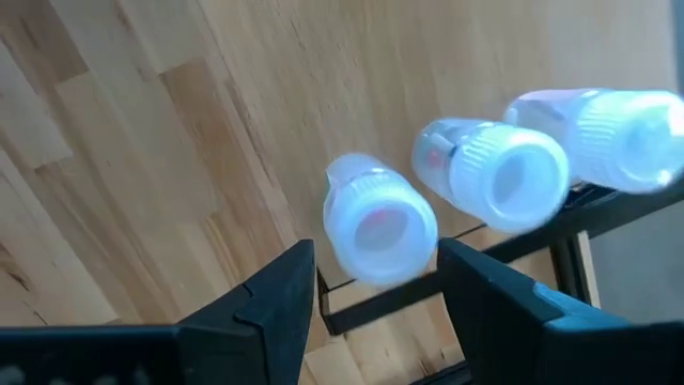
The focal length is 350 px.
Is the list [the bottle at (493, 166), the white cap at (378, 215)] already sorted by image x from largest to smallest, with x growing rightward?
yes
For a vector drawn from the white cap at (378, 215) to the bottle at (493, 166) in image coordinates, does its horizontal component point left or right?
right
